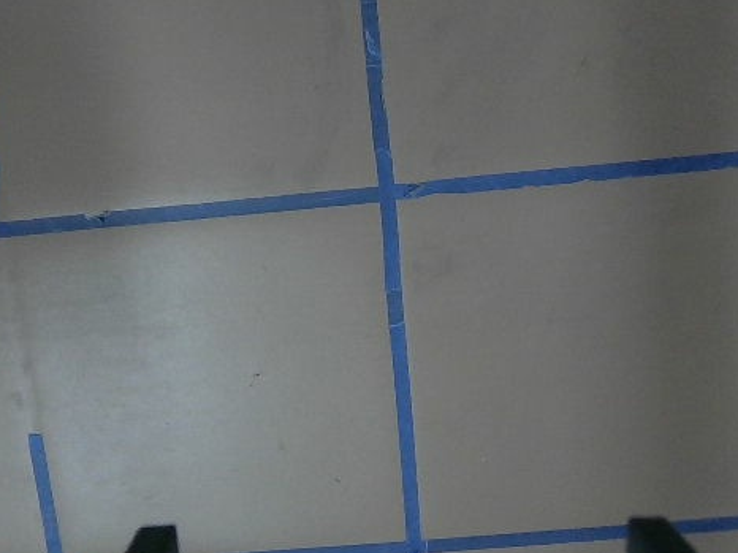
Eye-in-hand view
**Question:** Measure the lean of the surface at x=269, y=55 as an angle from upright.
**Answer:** 90 deg

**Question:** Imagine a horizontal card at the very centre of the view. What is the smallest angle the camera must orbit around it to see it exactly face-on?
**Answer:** 10 deg

